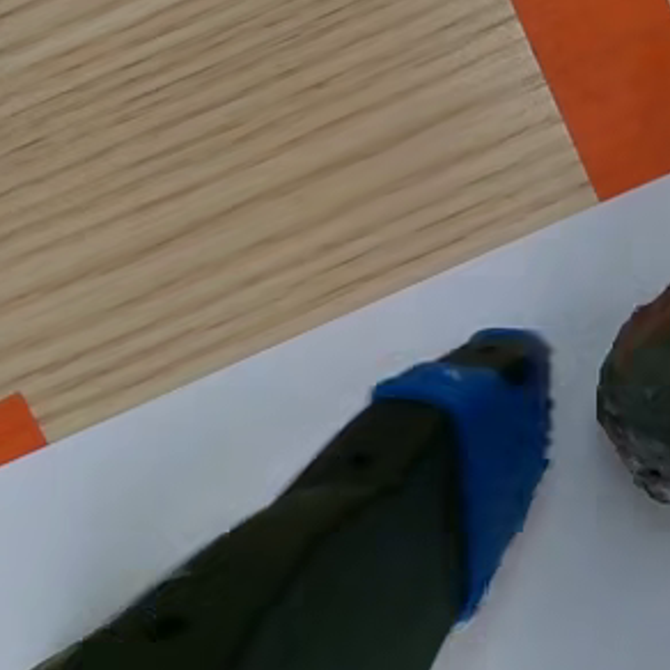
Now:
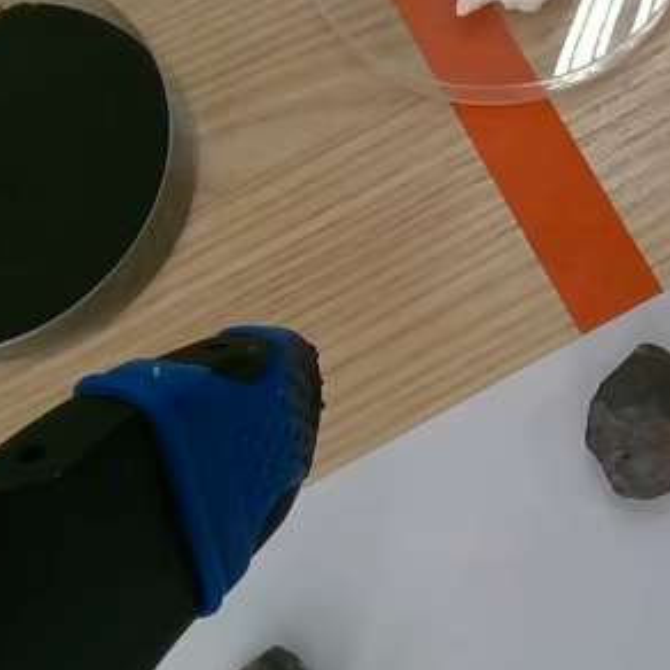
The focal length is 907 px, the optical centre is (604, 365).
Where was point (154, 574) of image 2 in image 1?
on the gripper
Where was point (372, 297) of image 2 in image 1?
[281, 109]
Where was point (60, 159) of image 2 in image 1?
out of view
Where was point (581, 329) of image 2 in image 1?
[601, 192]
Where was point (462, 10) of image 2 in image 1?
out of view
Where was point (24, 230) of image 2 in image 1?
out of view
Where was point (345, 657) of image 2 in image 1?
hidden
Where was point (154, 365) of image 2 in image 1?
on the gripper
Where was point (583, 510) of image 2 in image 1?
[578, 471]
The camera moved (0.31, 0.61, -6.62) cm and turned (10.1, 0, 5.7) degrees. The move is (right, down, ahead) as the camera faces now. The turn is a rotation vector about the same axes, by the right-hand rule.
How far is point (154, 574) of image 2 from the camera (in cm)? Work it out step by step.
In image 1: it moves with the camera, so can't triangulate
Depth ≈ 8.3 cm
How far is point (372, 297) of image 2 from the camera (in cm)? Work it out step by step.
In image 1: (281, 109)
Lens distortion: small
With the camera's turn undone = (281, 109) rotated by (-10.1, 0, -5.7) degrees = (275, 307)
Disparity in x = 275 - 372 = -97 px
Pixels from centre = 275 - 604 = -329 px
Depth = (focal length * move right - pixels from centre * move ahead) / disparity = (907 * 0.31 - (-329) * (-6.62)) / (-97) = (281.17 - 2177.98) / (-97) = -1896.81 / (-97) = 19.6 cm
